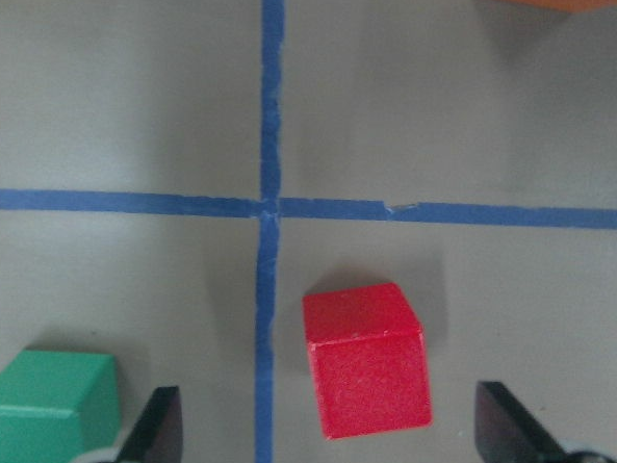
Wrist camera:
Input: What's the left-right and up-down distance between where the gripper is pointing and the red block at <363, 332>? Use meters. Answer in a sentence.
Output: Before approaching the red block at <363, 332>, the arm must first move 0.020m to the right and 0.005m up.
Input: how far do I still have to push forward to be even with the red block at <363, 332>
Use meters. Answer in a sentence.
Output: Only counting the approach direction, the red block at <363, 332> is forward of the fingertip plane by 0.048m.
